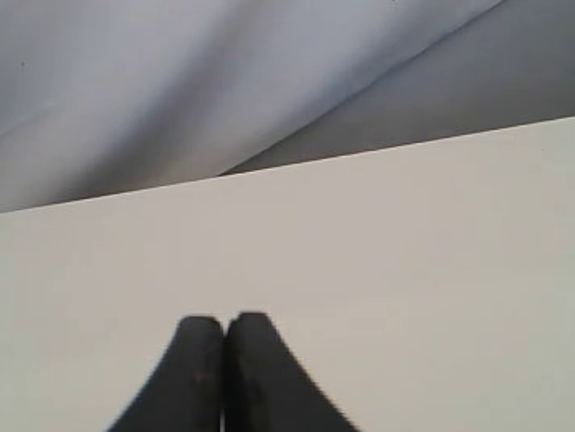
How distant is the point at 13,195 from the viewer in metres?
0.974

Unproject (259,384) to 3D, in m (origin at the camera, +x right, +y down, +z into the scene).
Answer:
(-0.003, 0.020, 0.093)

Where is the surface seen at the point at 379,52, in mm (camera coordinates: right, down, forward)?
(109, -194, 945)

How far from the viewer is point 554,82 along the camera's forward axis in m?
0.999

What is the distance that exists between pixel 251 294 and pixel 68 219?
23.6 centimetres

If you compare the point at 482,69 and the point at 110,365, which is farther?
the point at 482,69

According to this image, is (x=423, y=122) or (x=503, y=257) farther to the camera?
(x=423, y=122)

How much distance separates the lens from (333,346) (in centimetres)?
47.3

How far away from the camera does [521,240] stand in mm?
543

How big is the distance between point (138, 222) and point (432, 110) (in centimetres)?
47.3

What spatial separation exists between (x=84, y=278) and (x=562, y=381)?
0.343 meters

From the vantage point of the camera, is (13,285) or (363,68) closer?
(13,285)

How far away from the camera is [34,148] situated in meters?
0.949

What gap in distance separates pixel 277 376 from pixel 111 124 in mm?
874

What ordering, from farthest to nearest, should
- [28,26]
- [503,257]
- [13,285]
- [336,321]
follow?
[28,26] > [13,285] > [503,257] > [336,321]

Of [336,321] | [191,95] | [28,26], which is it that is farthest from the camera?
[191,95]

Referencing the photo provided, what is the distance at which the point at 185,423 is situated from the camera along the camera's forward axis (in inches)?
3.29

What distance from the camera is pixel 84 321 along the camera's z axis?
0.540 meters

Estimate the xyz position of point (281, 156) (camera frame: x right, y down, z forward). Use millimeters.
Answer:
(-7, -76, 1009)

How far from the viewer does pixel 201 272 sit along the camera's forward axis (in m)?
0.575

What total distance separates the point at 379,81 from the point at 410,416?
0.623 m

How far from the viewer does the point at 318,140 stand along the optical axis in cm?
100.1

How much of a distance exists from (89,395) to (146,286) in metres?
0.115
